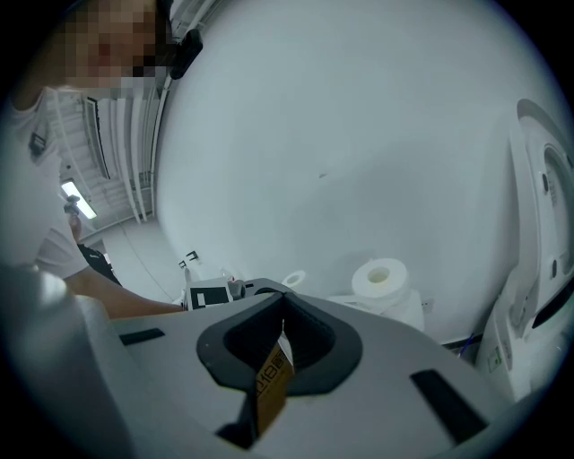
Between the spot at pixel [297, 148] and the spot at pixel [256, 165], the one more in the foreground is the spot at pixel [297, 148].
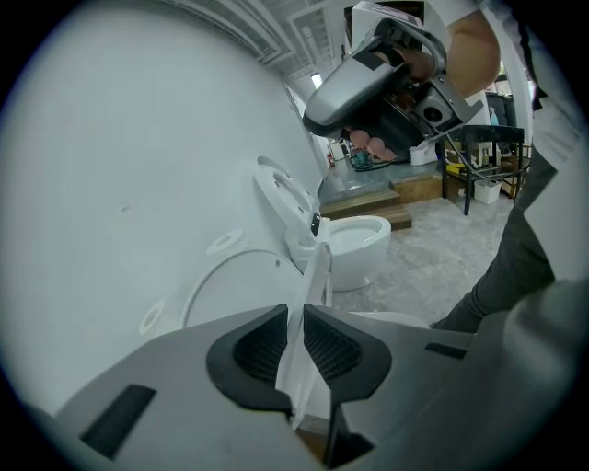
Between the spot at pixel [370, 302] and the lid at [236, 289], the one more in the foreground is the lid at [236, 289].
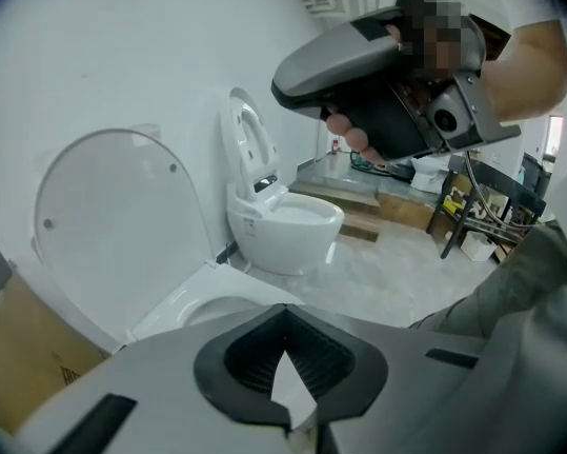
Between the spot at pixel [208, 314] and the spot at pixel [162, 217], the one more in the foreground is the spot at pixel [162, 217].
